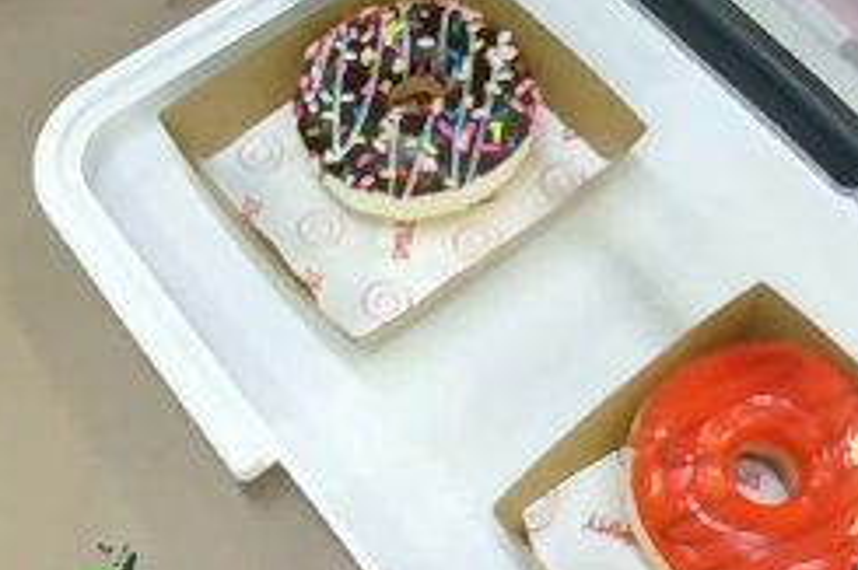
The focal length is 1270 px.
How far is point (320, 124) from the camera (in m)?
0.47
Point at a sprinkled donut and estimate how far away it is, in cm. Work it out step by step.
Location: (414, 96)
Edge pixels: (312, 160), (519, 57)
Size in pixels = √((519 - 312)² + (160 - 57)²) = 231 px
Actual size ≈ 8.9 cm
Distance = focal length · actual size / size in pixels = 1270 · 8.9 / 231 = 48.9 cm
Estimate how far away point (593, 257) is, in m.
0.48
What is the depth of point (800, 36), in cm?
29.8
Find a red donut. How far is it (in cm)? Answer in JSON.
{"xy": [782, 407], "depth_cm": 40.8}
